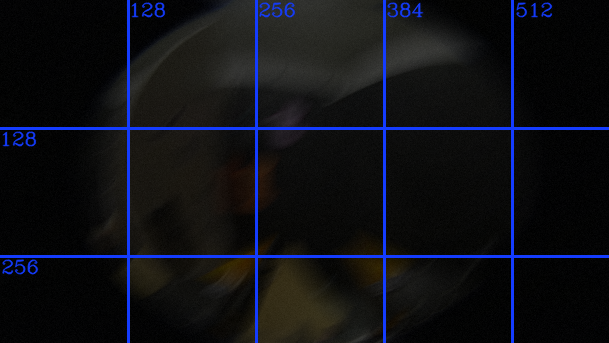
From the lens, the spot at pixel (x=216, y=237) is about thirty-two centimetres away.
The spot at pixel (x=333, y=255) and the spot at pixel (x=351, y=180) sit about sixty-one centimetres from each other.
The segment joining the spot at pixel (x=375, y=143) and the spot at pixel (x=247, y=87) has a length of eighty-three centimetres.
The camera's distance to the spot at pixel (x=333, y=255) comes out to ninety-two centimetres.
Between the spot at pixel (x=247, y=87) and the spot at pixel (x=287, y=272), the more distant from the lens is the spot at pixel (x=247, y=87).
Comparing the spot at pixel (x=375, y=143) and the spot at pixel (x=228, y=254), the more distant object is the spot at pixel (x=375, y=143).
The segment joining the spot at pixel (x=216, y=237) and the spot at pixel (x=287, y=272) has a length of fifty-one centimetres.
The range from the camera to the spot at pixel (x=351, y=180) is eighty-five centimetres.
